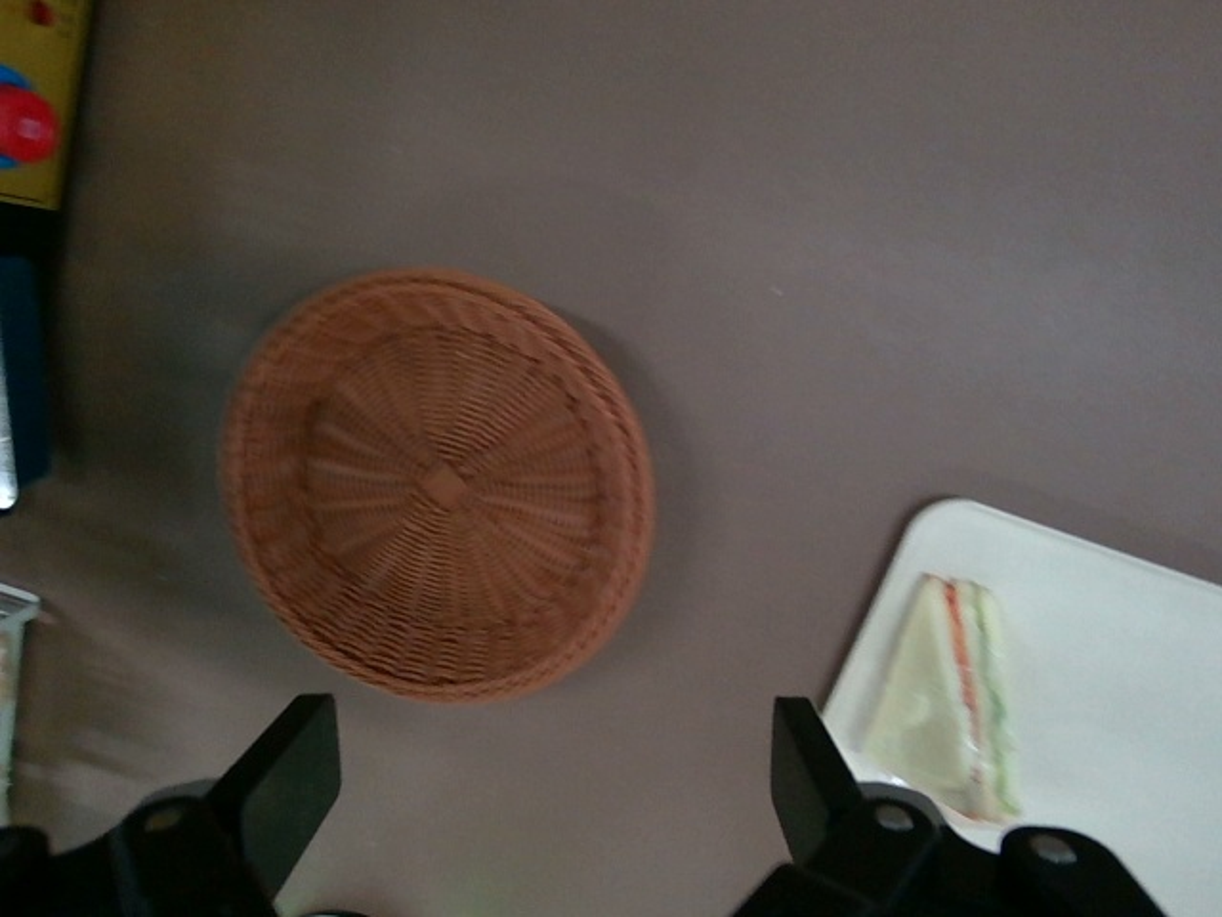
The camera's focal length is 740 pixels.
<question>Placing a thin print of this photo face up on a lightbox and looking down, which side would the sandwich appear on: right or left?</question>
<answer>right</answer>
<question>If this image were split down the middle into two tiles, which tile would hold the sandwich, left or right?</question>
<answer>right</answer>
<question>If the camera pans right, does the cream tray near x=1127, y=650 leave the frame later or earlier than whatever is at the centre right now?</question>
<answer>later</answer>
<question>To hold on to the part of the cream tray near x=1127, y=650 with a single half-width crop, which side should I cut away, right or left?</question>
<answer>left</answer>
